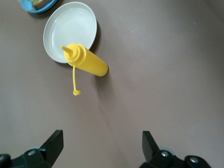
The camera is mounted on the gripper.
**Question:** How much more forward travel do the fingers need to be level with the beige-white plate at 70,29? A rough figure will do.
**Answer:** 31 centimeters.

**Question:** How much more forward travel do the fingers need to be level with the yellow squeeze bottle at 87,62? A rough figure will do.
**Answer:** 14 centimeters.

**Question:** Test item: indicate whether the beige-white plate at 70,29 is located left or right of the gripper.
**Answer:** Left.

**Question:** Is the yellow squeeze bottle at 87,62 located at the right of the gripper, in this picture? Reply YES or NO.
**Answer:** NO.

